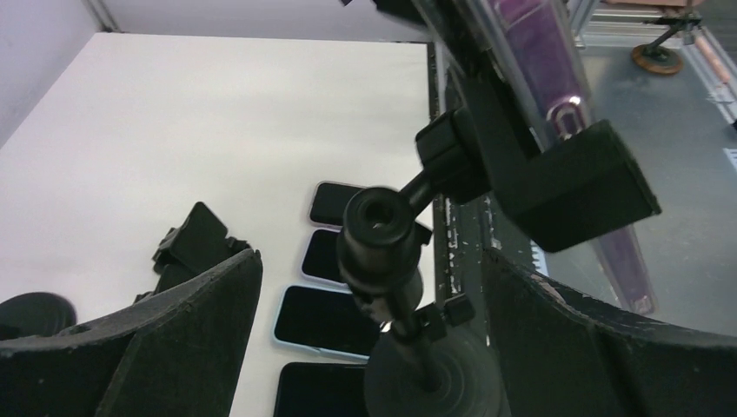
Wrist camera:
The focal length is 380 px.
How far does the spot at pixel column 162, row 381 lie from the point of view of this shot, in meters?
0.079 meters

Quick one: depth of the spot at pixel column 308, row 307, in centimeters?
45.5 centimeters

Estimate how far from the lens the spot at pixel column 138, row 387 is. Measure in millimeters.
71 millimeters

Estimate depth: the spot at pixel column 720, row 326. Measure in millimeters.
454 millimeters

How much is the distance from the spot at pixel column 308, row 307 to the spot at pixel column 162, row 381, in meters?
0.386 meters

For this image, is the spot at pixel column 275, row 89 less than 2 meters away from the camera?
Yes

